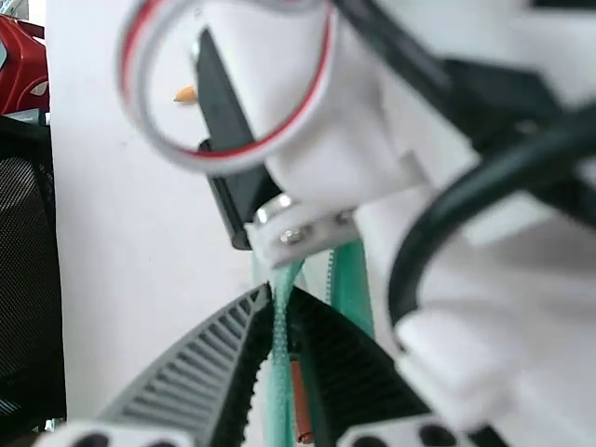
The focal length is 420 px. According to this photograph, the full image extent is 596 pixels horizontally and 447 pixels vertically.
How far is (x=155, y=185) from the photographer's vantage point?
1.481 feet

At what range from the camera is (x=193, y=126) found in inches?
16.48

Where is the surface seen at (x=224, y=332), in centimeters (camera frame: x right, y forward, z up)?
(-1.9, 10.7, -2.7)

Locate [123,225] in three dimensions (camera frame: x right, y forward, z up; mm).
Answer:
(-200, 481, 0)

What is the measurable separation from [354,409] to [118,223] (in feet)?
1.501

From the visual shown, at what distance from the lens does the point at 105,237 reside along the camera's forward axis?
0.498m

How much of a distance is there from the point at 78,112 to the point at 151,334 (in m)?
0.281

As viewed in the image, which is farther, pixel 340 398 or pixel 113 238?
pixel 113 238

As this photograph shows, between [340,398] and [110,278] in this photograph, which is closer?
[340,398]

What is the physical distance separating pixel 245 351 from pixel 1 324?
51.6cm

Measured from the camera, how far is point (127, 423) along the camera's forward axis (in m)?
0.078

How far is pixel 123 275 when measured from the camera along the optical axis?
48.6cm

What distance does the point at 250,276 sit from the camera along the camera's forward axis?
39.2cm

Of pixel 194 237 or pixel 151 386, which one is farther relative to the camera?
pixel 194 237

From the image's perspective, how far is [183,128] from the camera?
42.5 cm

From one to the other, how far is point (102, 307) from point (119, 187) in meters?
0.148

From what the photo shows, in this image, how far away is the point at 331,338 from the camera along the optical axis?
0.106 meters
